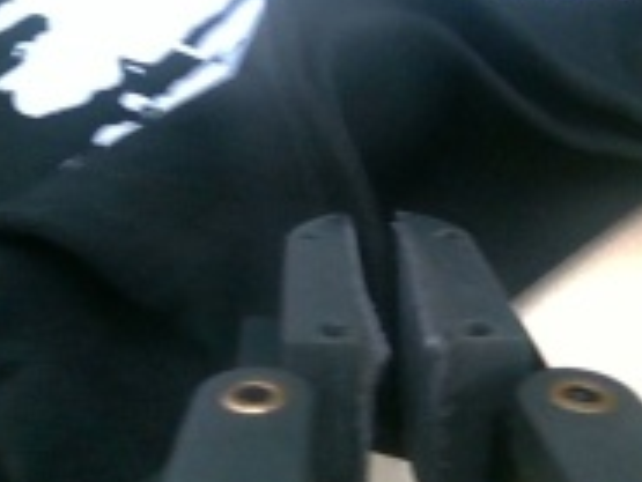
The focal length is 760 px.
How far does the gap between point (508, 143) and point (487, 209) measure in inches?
0.70

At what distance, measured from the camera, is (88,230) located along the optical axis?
12.2 centimetres

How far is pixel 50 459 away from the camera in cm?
9.7

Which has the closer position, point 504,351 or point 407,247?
point 504,351

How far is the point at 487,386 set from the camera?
0.076 metres

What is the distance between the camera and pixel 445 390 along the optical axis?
0.075 metres

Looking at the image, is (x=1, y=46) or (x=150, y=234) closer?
(x=150, y=234)

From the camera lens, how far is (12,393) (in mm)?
119

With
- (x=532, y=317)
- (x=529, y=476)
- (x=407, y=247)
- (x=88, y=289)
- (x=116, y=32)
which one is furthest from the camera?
(x=116, y=32)

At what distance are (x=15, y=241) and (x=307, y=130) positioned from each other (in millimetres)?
56

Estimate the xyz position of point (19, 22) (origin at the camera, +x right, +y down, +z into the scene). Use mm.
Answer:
(-68, -49, 167)

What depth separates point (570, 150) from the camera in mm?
164

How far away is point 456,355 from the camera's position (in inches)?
2.94

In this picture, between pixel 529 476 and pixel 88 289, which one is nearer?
pixel 529 476

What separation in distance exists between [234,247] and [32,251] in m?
0.037

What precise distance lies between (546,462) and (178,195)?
0.088 meters

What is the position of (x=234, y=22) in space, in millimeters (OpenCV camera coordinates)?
(-21, -52, 177)

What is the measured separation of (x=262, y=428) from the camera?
66 mm

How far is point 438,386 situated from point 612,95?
11.4 cm

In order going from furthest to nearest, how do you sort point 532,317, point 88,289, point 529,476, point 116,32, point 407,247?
point 116,32 → point 532,317 → point 88,289 → point 407,247 → point 529,476

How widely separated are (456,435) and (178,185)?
7.9 centimetres

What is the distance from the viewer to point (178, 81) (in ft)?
0.540

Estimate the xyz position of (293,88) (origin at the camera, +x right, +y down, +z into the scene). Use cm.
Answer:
(-0.5, -2.7, 13.2)
